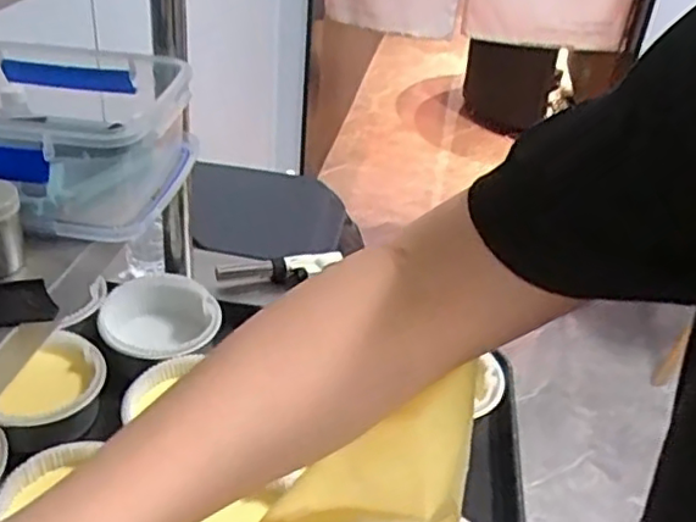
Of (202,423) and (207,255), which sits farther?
(207,255)

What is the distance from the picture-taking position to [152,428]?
0.281 meters

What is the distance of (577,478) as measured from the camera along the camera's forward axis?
168.9cm

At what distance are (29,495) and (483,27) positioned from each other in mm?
1852

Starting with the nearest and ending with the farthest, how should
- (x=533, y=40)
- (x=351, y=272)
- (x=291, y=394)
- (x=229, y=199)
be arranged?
(x=291, y=394) → (x=351, y=272) → (x=229, y=199) → (x=533, y=40)

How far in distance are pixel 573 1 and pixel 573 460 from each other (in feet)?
3.951

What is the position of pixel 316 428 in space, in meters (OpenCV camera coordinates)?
(-0.014, 0.070, 0.304)

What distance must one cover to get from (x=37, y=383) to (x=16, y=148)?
0.891ft

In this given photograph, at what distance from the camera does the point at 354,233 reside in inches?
56.69

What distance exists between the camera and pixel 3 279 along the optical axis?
1.792 feet

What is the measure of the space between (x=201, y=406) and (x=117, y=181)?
44.7 cm

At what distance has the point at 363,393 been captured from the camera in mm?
314

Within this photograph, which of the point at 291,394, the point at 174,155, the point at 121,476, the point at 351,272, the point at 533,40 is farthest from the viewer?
the point at 533,40

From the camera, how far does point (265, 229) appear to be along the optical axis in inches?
53.42

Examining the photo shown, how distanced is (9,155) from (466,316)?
411 mm

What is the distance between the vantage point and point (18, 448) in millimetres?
655

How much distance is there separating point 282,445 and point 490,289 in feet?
0.365

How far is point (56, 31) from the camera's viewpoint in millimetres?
669

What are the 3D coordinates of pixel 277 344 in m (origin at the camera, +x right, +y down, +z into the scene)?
(-0.030, 0.035, 0.301)

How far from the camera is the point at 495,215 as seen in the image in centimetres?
32.6

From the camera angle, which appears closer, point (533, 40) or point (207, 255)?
point (207, 255)

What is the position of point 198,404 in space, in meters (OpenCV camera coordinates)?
(-0.060, 0.057, 0.286)

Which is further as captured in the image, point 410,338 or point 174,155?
point 174,155
